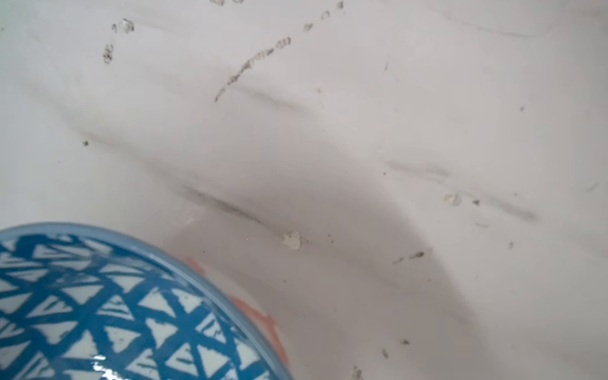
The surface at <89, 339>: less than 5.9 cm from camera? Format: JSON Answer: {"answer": false}
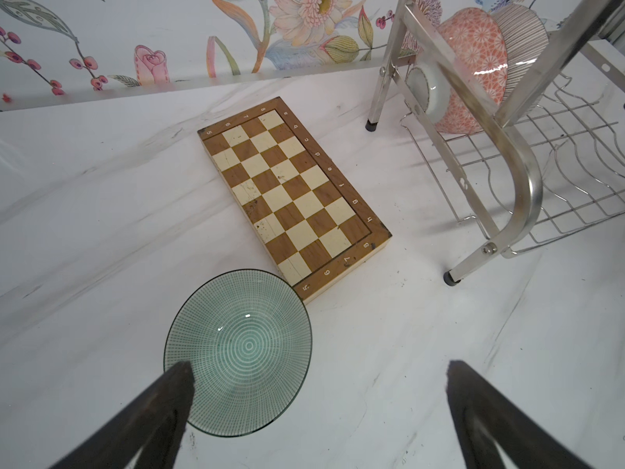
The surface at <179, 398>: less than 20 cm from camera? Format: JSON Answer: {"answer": true}
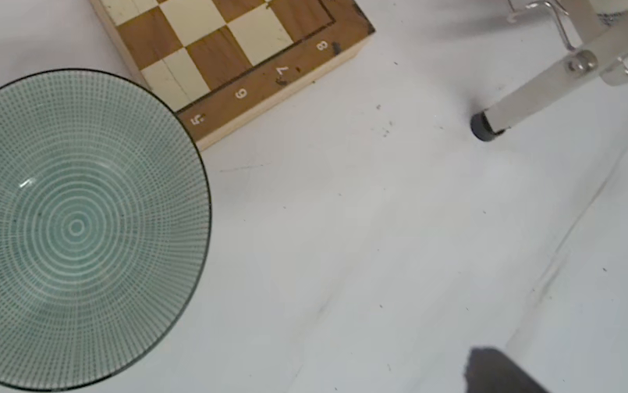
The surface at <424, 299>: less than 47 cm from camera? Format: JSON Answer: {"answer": true}
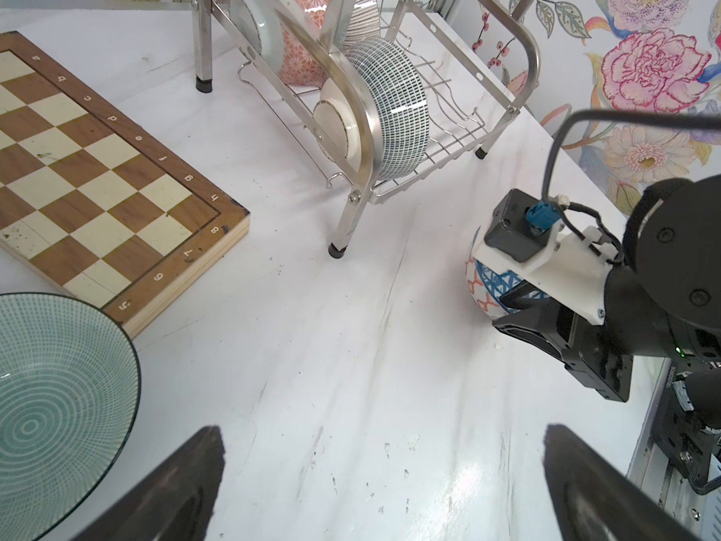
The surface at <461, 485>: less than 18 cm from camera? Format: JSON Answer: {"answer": false}
